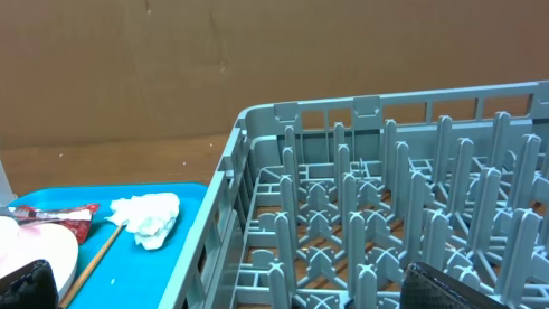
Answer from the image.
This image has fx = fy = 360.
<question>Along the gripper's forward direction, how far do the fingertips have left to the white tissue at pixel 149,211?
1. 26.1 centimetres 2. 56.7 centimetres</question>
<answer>1</answer>
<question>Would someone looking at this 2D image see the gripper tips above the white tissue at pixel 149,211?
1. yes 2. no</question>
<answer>2</answer>
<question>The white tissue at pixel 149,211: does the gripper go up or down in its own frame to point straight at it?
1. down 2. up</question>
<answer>1</answer>
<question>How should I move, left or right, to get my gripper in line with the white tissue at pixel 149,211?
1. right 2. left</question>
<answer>2</answer>
